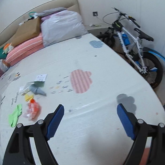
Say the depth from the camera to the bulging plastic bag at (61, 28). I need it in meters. 0.695
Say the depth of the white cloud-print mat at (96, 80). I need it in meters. 0.379
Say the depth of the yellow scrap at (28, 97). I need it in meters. 0.385
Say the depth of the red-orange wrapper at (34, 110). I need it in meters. 0.293
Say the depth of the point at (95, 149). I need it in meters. 0.199
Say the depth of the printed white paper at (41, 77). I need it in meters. 0.474
